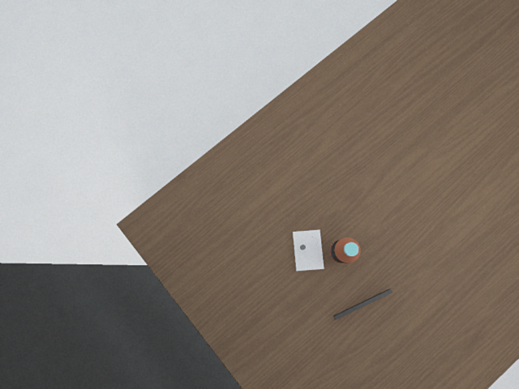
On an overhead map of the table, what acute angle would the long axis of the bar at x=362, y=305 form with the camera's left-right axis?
25 degrees.
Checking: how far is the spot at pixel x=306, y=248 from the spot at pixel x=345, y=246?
14.3 cm.
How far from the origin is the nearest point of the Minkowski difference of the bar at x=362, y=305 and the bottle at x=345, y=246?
10.4 cm.
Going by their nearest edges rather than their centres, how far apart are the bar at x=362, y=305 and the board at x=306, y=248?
11.2 cm.
